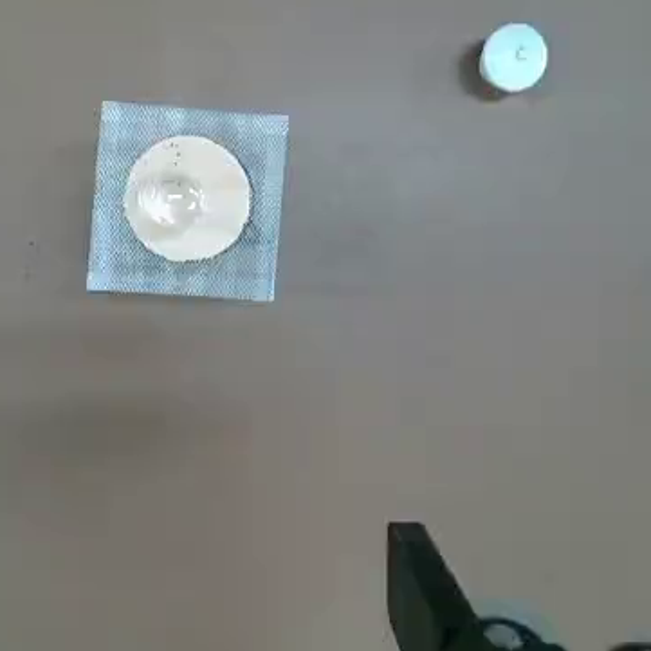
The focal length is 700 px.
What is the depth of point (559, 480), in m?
0.608
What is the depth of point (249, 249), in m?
0.470
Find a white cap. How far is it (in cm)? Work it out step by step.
Position in the image: (514, 56)
Edges: (513, 24), (513, 92)
Size in the image = 92 − 24 = 68 px
True size ≈ 5.2 cm
Distance from the camera = focal length × true size / size in the image = 700 × 5.2 / 68 = 53.5 cm
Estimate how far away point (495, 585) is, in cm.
61.5
